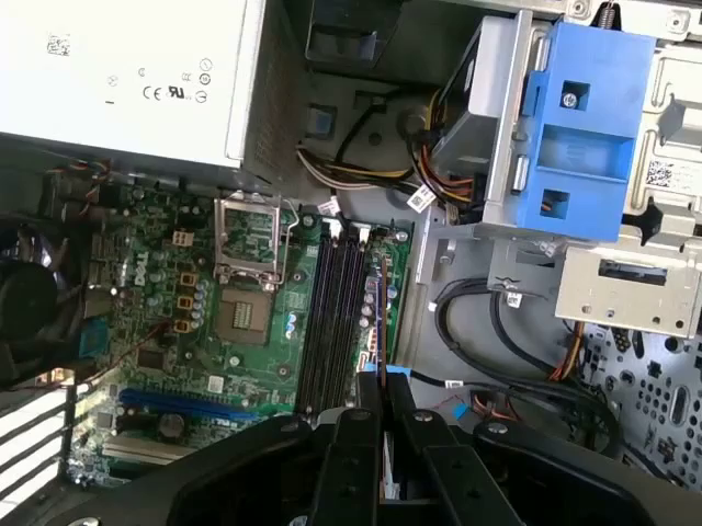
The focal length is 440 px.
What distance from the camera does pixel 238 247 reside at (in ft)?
1.088

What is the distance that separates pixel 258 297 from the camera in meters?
0.333

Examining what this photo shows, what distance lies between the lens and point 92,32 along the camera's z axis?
18.4 centimetres

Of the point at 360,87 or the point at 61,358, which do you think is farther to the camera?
the point at 360,87

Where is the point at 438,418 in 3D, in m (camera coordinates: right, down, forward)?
(0.024, 0.041, 0.118)

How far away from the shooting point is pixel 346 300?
0.327m

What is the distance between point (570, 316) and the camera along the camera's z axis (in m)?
0.184

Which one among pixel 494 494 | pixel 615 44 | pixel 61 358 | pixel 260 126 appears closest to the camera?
pixel 494 494

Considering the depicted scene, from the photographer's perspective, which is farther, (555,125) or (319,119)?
(319,119)

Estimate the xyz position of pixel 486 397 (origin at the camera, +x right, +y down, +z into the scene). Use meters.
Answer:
(0.106, 0.102, 0.340)

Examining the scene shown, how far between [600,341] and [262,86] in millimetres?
292

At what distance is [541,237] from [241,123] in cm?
14.1

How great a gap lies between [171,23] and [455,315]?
10.67 inches

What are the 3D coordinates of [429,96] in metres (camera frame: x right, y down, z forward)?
(0.059, -0.131, 0.329)

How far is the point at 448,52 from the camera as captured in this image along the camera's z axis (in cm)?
24.4

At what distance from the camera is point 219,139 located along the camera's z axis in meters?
0.186

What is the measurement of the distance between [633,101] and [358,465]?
17.3cm

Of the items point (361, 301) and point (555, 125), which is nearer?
point (555, 125)

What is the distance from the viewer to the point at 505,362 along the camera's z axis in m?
0.350

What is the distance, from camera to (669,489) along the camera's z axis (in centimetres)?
8.1

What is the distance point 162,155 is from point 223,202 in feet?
0.399

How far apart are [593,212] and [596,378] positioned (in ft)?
0.644

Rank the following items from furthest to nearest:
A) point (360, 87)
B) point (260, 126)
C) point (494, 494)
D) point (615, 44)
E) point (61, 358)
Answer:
point (360, 87), point (61, 358), point (260, 126), point (615, 44), point (494, 494)
